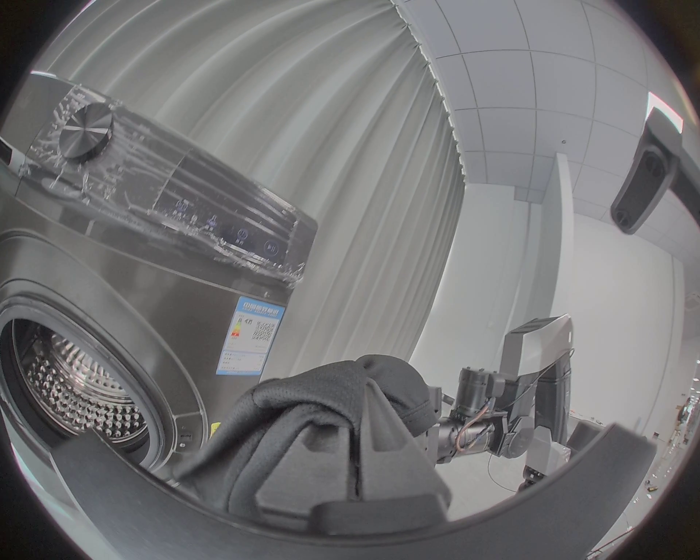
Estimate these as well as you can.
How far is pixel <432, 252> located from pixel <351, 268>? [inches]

45.3

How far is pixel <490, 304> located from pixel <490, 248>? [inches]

28.6

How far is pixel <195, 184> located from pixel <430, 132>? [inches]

71.7

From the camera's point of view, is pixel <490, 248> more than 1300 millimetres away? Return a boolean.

True

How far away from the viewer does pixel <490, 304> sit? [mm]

1911

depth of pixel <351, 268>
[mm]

1019

